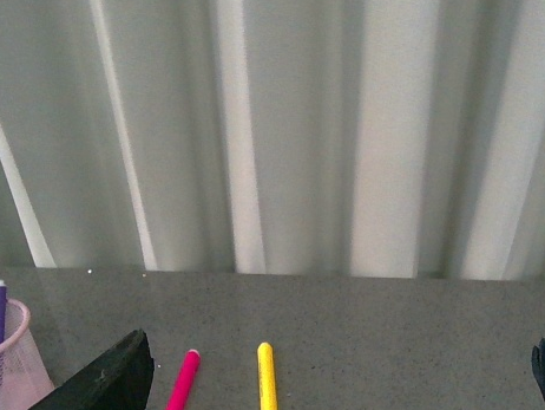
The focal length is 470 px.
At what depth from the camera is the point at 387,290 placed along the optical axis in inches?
23.95

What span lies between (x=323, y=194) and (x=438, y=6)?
0.270 metres

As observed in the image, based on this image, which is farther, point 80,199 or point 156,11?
point 80,199

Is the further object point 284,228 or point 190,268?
point 190,268

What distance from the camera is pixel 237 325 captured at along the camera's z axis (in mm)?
555

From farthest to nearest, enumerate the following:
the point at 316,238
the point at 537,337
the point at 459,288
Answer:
the point at 316,238
the point at 459,288
the point at 537,337

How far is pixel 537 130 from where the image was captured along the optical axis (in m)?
0.525

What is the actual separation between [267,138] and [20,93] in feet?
0.984

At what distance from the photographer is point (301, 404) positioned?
0.439 m

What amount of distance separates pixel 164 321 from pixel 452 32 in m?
0.473

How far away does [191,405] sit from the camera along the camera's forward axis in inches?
17.53

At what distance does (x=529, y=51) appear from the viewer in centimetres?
49.8

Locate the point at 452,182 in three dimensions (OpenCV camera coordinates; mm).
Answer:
(243, -30, 627)

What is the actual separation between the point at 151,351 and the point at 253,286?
0.536 feet

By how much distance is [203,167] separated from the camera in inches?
25.57

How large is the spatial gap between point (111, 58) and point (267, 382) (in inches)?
15.18

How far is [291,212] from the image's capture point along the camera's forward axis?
63.3cm

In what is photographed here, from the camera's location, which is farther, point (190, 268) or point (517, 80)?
point (190, 268)

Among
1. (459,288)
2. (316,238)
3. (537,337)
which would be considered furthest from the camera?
(316,238)

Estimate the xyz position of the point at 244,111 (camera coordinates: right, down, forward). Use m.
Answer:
(-0.031, -0.107, 0.556)

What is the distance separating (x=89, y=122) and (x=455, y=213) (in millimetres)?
514

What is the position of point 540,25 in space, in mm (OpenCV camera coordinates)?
(278, -186, 484)

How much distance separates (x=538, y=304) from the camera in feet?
1.861
